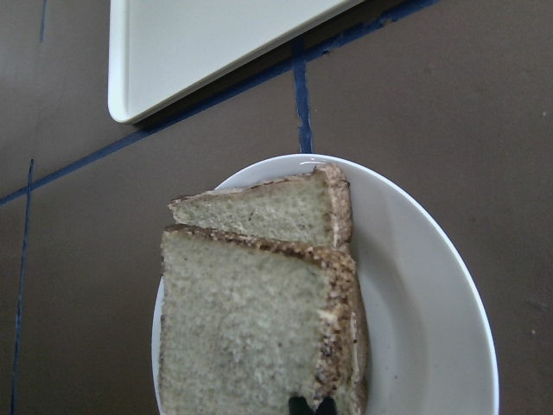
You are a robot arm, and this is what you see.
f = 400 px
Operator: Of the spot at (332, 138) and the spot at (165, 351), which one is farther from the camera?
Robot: Of the spot at (165, 351) and the spot at (332, 138), the more distant from the viewpoint is the spot at (332, 138).
